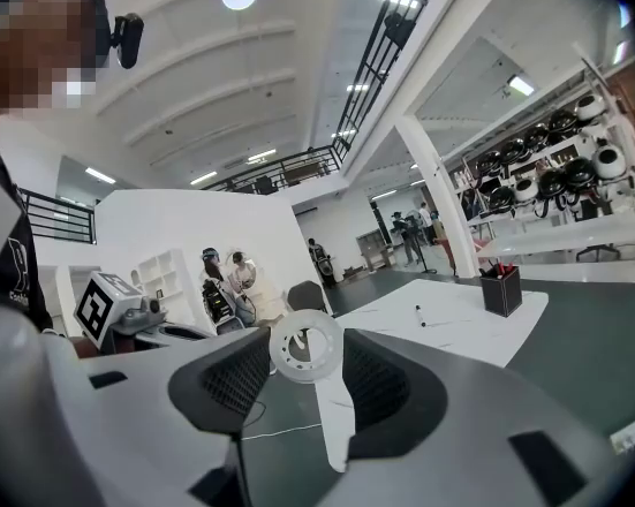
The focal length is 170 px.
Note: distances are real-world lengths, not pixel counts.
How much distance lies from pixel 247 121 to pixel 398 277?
248.35 inches

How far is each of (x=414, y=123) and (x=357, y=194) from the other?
335.2 cm

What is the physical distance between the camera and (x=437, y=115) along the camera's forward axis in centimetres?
244.0

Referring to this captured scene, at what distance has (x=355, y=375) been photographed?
7.7cm

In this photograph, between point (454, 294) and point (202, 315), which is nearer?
point (454, 294)

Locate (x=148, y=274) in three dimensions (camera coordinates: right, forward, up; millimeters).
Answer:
(-2689, 2070, -372)

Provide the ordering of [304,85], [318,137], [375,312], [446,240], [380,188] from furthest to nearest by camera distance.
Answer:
[318,137] → [380,188] → [304,85] → [446,240] → [375,312]

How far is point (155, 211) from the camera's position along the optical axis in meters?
2.157

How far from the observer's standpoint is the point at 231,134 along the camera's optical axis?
4.750 metres

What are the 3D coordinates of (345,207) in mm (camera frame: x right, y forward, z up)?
(849, 5164, 1385)

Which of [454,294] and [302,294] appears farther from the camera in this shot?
[302,294]

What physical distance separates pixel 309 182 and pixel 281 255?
8.107 ft

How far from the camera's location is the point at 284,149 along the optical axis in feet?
20.954

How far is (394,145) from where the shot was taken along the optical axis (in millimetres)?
3264

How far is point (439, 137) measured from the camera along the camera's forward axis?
3070 millimetres

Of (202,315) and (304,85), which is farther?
(304,85)

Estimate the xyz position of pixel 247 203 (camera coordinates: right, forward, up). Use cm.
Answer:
(-109.1, 251.3, 77.9)

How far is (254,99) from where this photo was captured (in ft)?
12.314

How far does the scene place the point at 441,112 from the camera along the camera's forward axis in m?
2.337

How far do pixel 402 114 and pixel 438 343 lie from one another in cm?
269.6

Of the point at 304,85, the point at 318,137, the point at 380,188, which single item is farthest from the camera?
the point at 318,137

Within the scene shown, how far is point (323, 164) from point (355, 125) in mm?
1426

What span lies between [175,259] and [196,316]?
91.2 cm
